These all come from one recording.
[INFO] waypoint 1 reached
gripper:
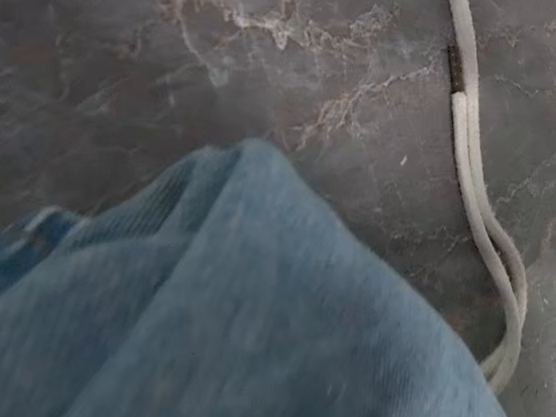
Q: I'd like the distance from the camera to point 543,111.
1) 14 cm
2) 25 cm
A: 2
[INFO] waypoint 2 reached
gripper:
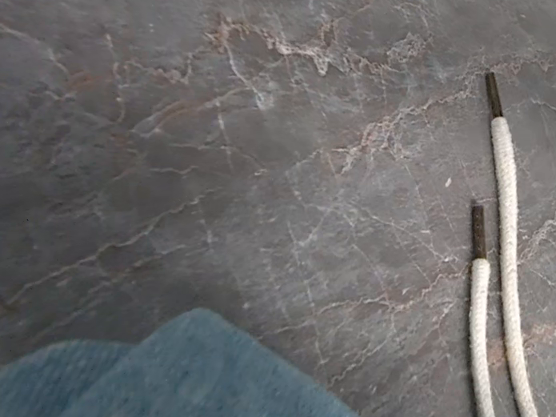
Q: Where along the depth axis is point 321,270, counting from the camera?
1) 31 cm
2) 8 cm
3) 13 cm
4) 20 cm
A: 4
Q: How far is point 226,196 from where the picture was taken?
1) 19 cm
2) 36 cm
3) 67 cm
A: 1
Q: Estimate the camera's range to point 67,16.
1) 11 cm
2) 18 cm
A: 2
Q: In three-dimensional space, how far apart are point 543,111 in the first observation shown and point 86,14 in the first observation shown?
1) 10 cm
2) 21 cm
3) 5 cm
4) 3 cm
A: 2
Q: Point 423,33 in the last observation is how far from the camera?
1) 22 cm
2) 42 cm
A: 1
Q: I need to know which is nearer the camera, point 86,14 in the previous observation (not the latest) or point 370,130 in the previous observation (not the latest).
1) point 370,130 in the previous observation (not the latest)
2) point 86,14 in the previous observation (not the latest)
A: 2
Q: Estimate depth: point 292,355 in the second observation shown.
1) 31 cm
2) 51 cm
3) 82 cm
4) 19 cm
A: 4
